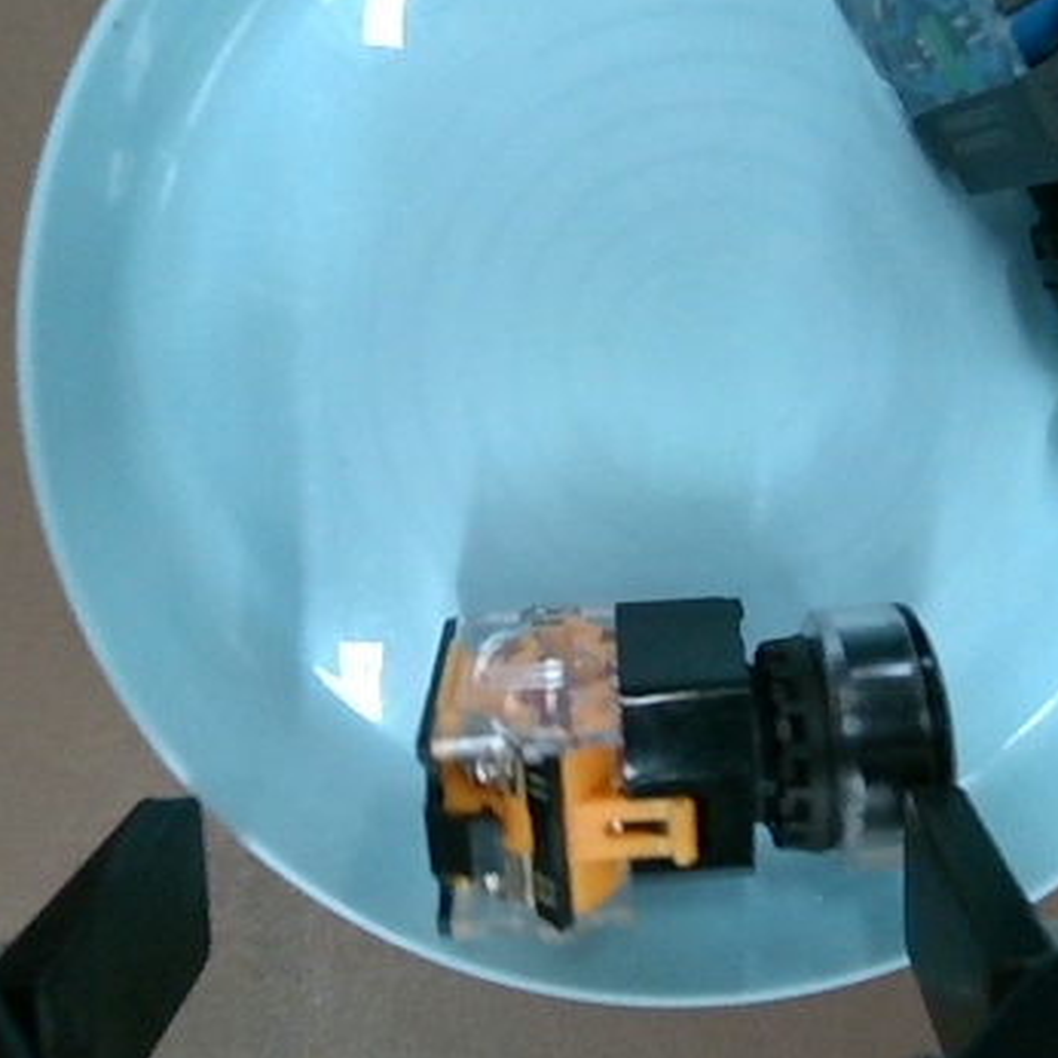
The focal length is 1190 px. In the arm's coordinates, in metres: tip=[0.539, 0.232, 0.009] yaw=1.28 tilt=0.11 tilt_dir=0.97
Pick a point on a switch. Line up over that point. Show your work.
Switch: pixel (658, 765)
Spot straight below the gripper: (562, 818)
Error right in the image ≈ 0.012 m
Error up in the image ≈ 0.014 m
Image right, in the arm's axes = (cos(yaw), sin(yaw)) = (cos(1.28), sin(1.28)) = (0.287, 0.958)
Image up, in the arm's axes = (-sin(yaw), cos(yaw)) = (-0.958, 0.287)
Move = error right * image right + error up * image up = 0.012 * (0.287, 0.958) + 0.014 * (-0.958, 0.287) = (-0.010, 0.016) m
New position = tip + move = (0.539, 0.232) + (-0.010, 0.016) = (0.529, 0.248) m
Distance to move = sqrt((-0.010)^2 + 0.016^2) = 0.019 m
Lined up to begin with (within 0.02 m)? 0.019 < 0.02, so yes
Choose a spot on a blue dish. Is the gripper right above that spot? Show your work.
Blue dish: pixel (658, 236)
Spot straight below the gripper: (562, 818)
Error right in the image ≈ 0.017 m
Error up in the image ≈ 0.079 m
Image right, in the arm's axes = (cos(yaw), sin(yaw)) = (cos(1.28), sin(1.28)) = (0.287, 0.958)
Image up, in the arm's axes = (-sin(yaw), cos(yaw)) = (-0.958, 0.287)
Move = error right * image right + error up * image up = 0.017 * (0.287, 0.958) + 0.079 * (-0.958, 0.287) = (-0.071, 0.039) m
New position = tip + move = (0.539, 0.232) + (-0.071, 0.039) = (0.468, 0.271) m
Distance to move = sqrt((-0.071)^2 + 0.039^2) = 0.081 m
Lined up (within 0.02 m)? 0.081 >= 0.02, so no
